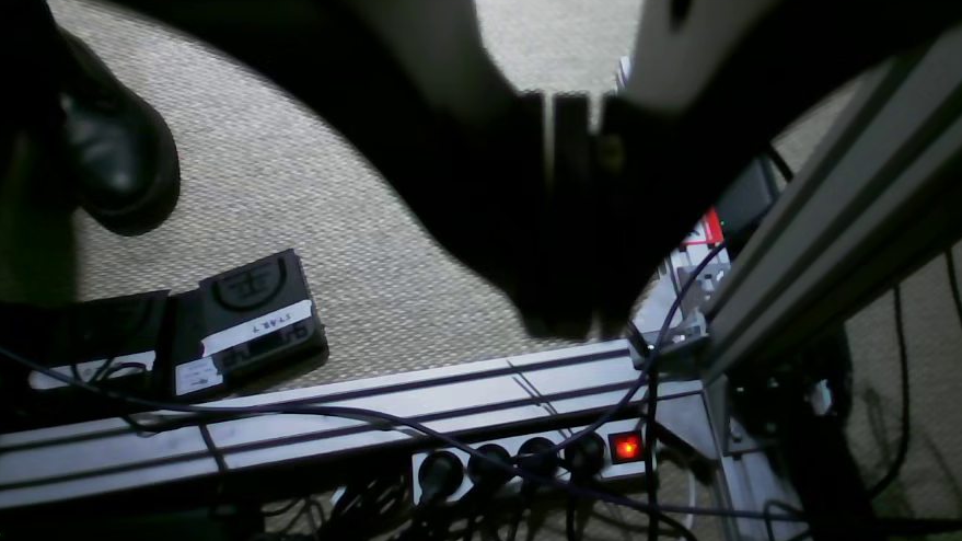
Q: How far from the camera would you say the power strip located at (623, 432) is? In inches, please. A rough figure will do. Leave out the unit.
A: 21
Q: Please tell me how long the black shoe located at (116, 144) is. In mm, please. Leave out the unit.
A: 224
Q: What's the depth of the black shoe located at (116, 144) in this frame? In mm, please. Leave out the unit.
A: 603
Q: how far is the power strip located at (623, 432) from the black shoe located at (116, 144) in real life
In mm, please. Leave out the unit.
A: 585
